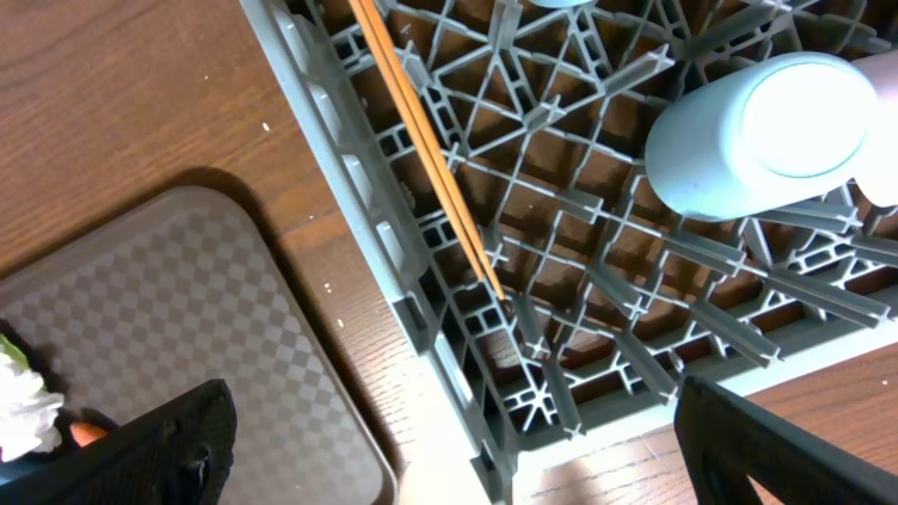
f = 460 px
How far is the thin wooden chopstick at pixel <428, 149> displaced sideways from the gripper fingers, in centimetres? Left 1.2 centimeters.
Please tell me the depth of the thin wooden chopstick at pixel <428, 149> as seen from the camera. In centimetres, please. 28.5 centimeters.
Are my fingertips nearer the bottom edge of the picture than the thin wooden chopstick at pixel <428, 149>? Yes.
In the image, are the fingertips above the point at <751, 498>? Yes.
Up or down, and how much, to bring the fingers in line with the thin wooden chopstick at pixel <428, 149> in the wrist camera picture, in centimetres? Up 1.0 centimeters.
